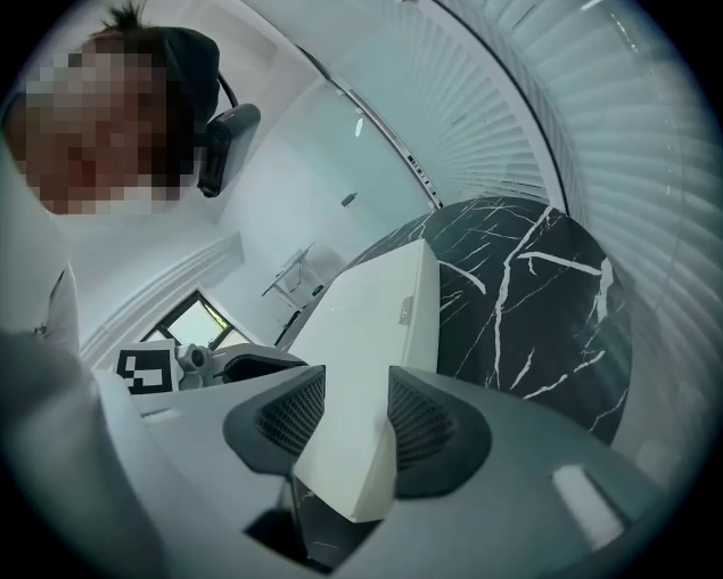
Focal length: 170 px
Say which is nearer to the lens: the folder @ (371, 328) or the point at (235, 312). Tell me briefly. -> Looks like the folder @ (371, 328).
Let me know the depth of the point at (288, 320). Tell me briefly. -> 11.2 feet.
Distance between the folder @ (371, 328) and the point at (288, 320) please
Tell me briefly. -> Close to 11.9 feet.
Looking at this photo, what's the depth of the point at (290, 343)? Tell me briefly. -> It's 1.7 feet away.
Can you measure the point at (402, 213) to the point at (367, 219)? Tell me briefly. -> 1.5 feet or so.
